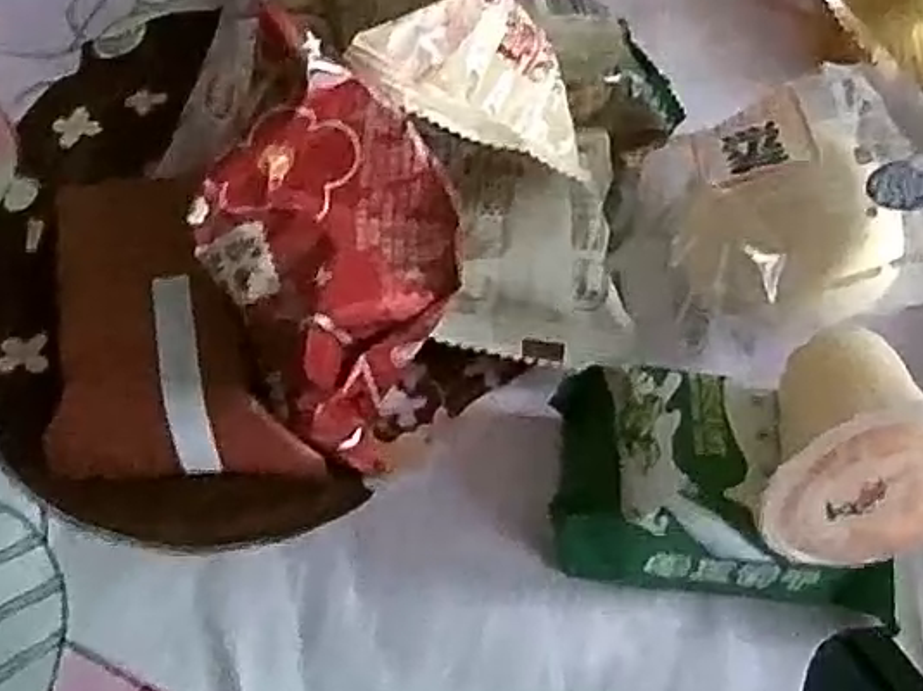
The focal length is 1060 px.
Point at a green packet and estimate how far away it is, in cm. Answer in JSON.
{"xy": [664, 451], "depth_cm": 20.7}
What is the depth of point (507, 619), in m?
0.210
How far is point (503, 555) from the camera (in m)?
0.219
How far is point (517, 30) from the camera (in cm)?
23.4
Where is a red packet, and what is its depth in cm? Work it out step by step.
Pixel: (329, 225)
Edges: (199, 194), (456, 286)
Apparent span = √((456 − 199)² + (286 − 194)²) = 273 px
Actual span ≈ 5.2 cm
Distance = focal length × actual span / apparent span = 1060 × 5.2 / 273 = 20.2 cm
